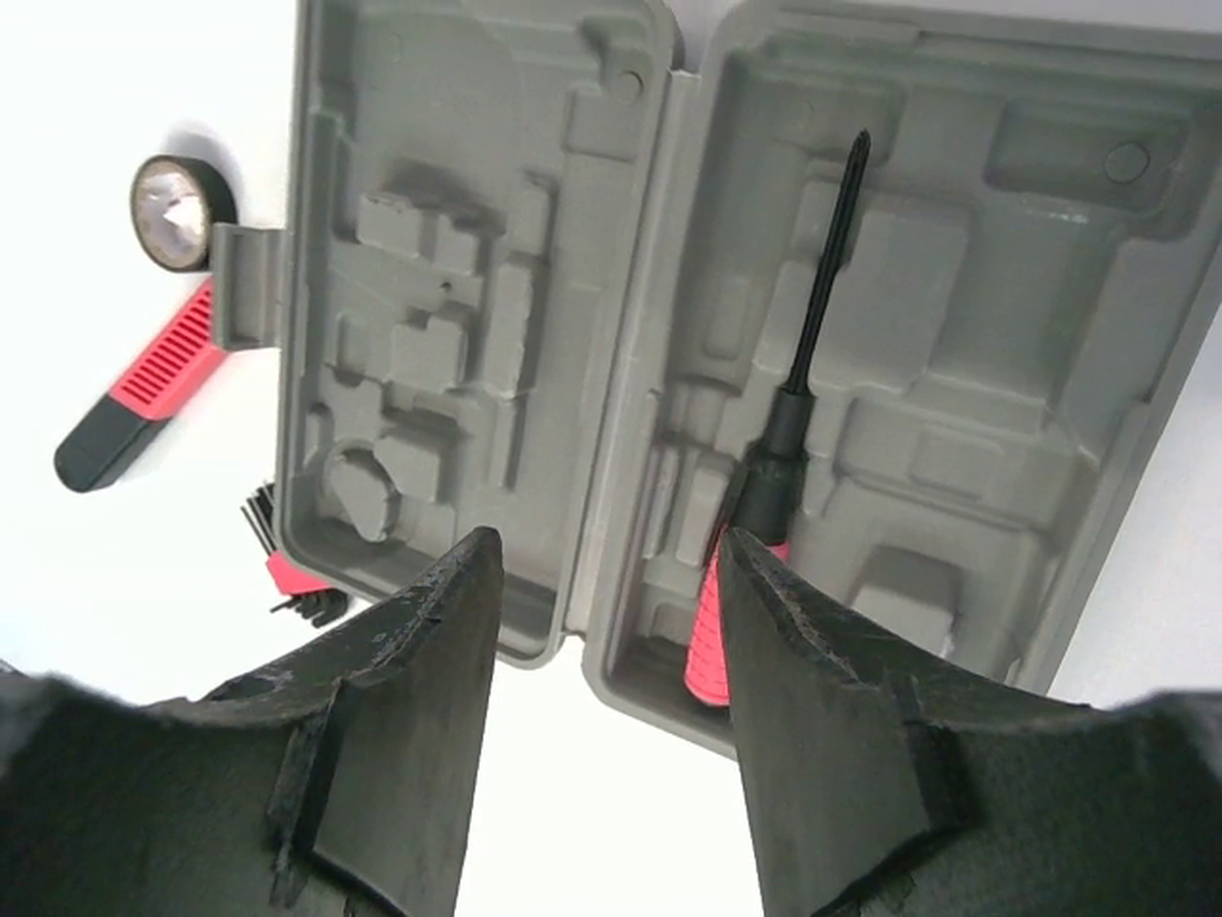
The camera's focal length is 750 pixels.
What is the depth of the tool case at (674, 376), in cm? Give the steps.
Real size ≈ 26.0 cm
Edges: (281, 376), (1184, 376)
Size in pixels = 1184 - 281 = 903 px
Distance = focal length · real size / size in pixels = 750 · 26.0 / 903 = 21.6 cm
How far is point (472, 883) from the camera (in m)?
0.31
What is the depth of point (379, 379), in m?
0.26
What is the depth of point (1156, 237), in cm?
15.9
